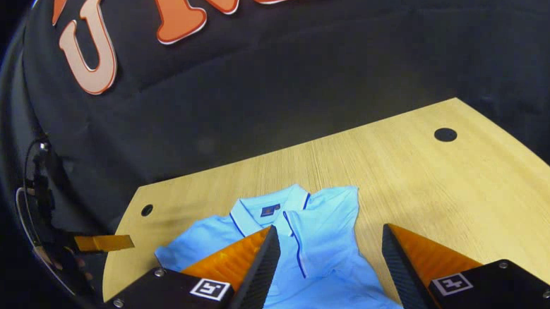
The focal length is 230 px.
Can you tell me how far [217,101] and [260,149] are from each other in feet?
0.614

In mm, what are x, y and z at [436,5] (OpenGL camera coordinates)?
(298, 331, -261)

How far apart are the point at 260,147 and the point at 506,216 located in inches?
21.91

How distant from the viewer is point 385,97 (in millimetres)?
459

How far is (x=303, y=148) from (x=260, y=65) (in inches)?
10.10

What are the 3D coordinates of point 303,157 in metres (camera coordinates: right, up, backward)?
(0.068, -0.009, -0.531)

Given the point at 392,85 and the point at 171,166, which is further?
the point at 171,166

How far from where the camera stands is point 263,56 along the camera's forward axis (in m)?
0.395

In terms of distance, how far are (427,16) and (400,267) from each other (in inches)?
18.92

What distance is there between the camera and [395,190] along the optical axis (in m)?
0.344

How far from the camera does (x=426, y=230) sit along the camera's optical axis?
259 mm

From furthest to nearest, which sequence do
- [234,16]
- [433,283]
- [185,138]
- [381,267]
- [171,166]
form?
1. [171,166]
2. [185,138]
3. [234,16]
4. [381,267]
5. [433,283]

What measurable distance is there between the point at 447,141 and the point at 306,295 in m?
0.423

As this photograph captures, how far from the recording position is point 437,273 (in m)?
0.069

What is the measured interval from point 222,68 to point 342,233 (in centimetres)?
40.2

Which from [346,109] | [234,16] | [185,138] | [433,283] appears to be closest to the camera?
[433,283]

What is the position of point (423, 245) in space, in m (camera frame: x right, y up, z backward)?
(0.078, -0.061, -0.096)

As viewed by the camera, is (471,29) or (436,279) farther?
(471,29)

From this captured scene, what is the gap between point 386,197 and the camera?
0.342m

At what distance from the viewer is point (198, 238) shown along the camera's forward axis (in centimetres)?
41.0

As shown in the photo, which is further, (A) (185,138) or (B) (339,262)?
(A) (185,138)

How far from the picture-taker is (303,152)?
548 mm

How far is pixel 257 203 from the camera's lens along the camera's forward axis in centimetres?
45.4
